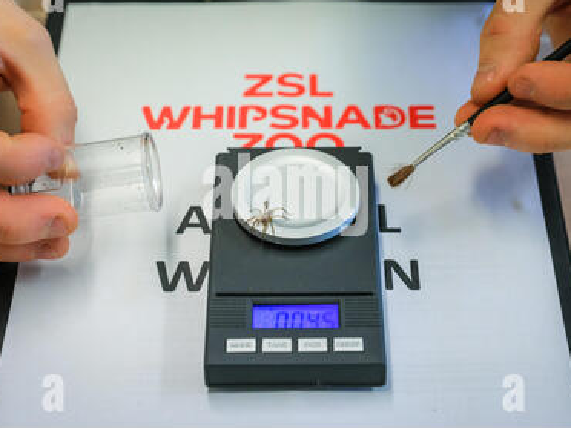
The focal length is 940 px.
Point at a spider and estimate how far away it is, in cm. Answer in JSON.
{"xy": [266, 218], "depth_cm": 50.0}
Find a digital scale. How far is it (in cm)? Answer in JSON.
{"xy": [293, 273], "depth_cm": 49.5}
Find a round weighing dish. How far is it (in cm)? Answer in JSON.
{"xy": [295, 197], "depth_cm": 50.8}
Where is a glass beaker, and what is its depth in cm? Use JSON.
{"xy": [106, 177], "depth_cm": 53.8}
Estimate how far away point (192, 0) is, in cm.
64.7
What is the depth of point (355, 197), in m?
0.511
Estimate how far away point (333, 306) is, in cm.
48.9
